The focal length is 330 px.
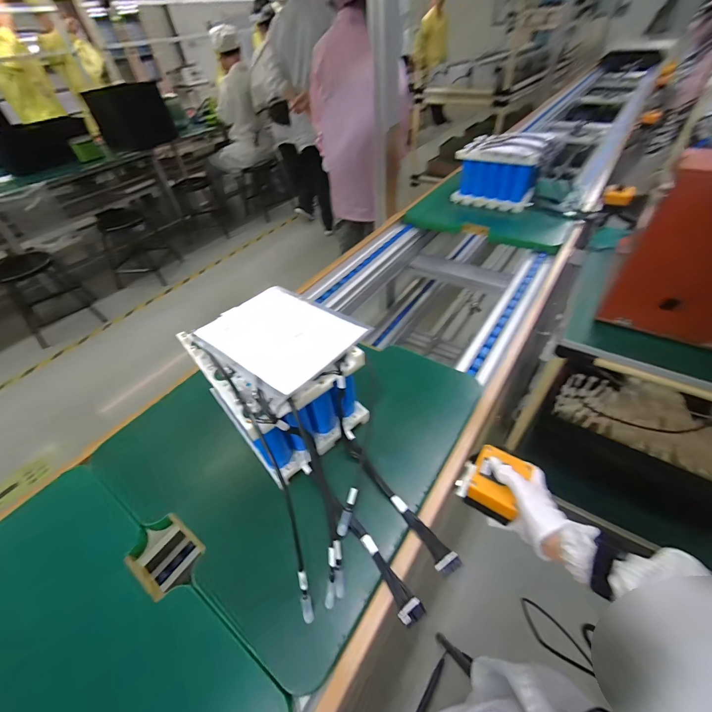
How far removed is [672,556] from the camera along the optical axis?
319mm

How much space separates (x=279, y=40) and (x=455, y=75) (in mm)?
1039

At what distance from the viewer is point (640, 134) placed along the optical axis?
5.255 ft

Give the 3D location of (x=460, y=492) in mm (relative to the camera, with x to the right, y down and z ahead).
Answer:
(164, 213, 512)

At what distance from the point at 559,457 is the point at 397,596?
3.027 ft

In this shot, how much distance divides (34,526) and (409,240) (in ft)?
3.572

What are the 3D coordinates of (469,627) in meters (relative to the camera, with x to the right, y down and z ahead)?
(0.296, 0.708, 0.853)

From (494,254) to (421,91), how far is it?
1.096 metres

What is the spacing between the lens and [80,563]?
21.60 inches

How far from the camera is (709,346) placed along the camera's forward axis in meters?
0.617

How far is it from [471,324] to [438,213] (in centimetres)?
57.5

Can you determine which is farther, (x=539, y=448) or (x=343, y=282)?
(x=539, y=448)

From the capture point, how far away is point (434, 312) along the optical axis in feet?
4.813

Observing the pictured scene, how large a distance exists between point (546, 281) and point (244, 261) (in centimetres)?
229.8

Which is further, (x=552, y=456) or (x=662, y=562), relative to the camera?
(x=552, y=456)

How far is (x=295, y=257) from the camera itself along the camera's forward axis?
2.574m

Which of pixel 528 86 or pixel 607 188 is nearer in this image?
pixel 607 188

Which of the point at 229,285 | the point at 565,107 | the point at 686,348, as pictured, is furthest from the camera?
the point at 229,285

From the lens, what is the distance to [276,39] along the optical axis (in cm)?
193.2

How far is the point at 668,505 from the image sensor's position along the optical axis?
35.70 inches

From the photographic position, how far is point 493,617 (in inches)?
33.19

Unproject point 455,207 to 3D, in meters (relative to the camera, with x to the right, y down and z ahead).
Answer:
(0.333, -0.495, 1.092)

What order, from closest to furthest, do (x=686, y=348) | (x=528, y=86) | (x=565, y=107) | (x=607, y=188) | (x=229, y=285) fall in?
(x=686, y=348), (x=607, y=188), (x=528, y=86), (x=565, y=107), (x=229, y=285)
